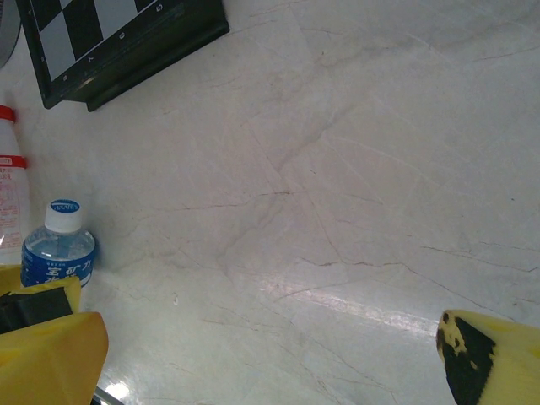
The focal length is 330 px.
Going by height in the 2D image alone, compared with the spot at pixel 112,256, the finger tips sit lower.
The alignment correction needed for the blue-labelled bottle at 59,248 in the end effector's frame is 20.3 cm to the left and 10.7 cm down.
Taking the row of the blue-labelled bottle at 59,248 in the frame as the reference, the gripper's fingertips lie below it.
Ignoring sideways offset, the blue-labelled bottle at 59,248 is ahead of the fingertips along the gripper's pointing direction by 19.8 cm.
